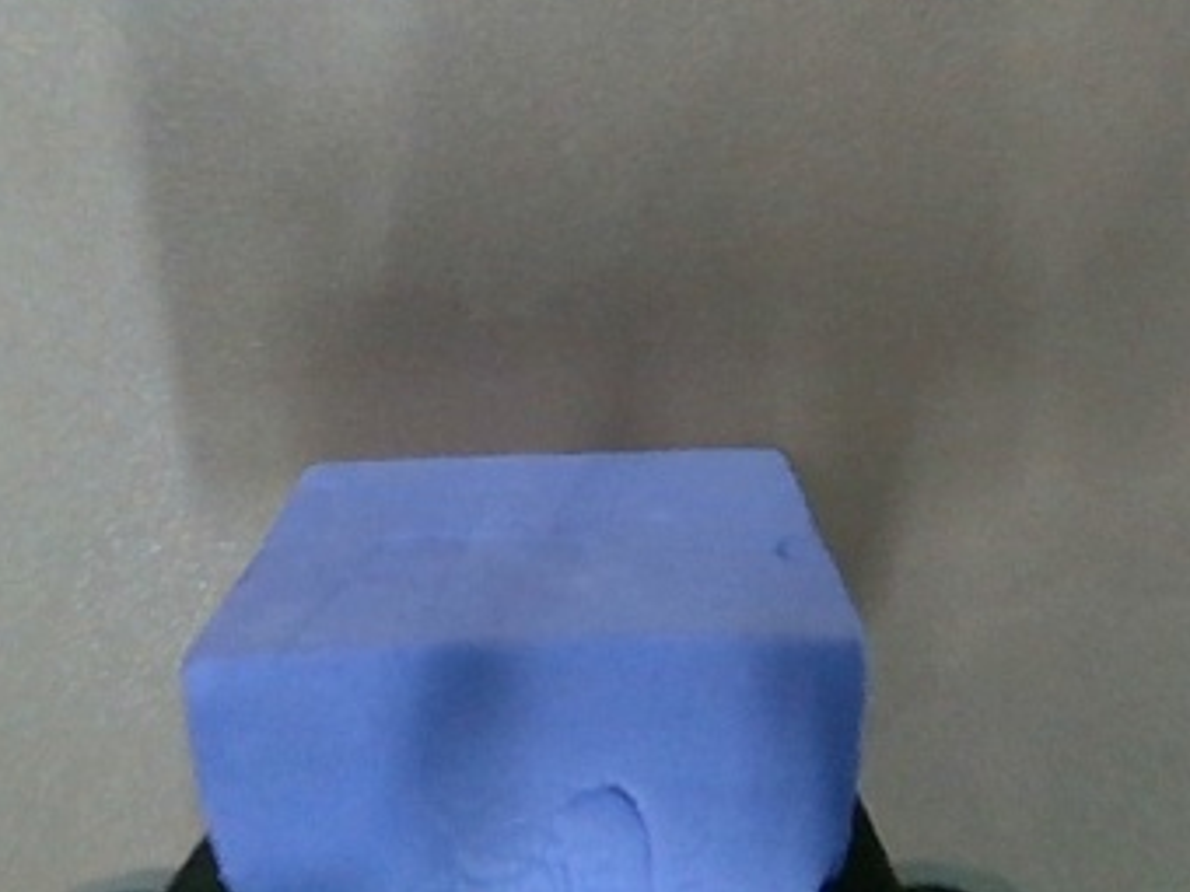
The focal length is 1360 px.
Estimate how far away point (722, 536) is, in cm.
13.5
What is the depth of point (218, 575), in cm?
17.2
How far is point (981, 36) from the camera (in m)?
0.16
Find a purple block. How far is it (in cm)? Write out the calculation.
Pixel: (523, 711)
Edge pixels: (201, 787), (852, 787)
Size in the image = 852 - 201 = 651 px
Actual size ≈ 5.4 cm
Depth = focal length * actual size / size in the image = 1360 * 5.4 / 651 = 11.3 cm
